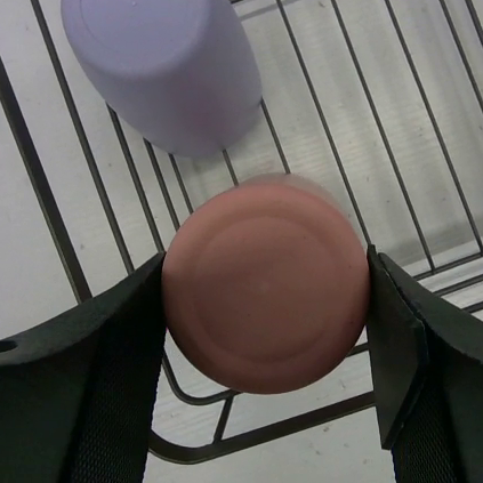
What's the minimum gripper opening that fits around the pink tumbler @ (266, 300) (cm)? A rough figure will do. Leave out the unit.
6
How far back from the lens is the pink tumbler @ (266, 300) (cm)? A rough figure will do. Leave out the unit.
12
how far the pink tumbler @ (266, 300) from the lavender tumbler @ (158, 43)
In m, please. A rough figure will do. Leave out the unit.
0.09
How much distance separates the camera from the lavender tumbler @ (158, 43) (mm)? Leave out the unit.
151
